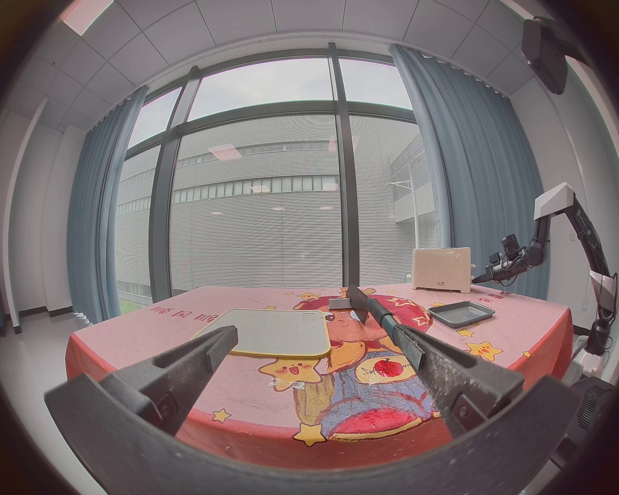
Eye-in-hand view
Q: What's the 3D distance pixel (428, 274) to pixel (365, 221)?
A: around 23 in
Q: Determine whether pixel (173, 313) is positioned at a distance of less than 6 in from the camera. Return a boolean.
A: false
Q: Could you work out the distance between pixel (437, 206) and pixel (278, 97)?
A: around 57 in
